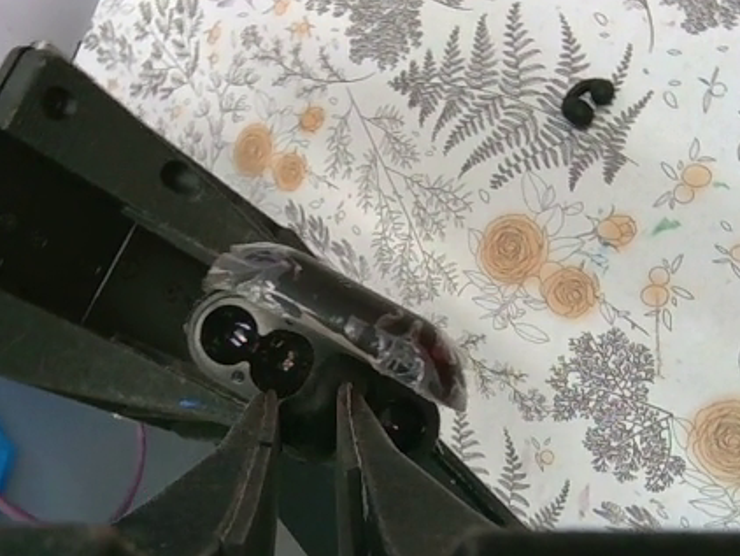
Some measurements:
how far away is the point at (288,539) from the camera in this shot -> 46.9 cm
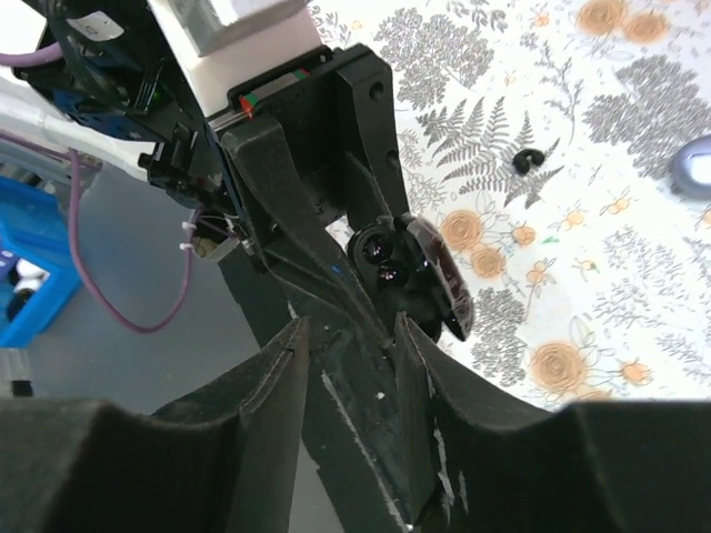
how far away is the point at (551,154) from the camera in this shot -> 39.3 cm
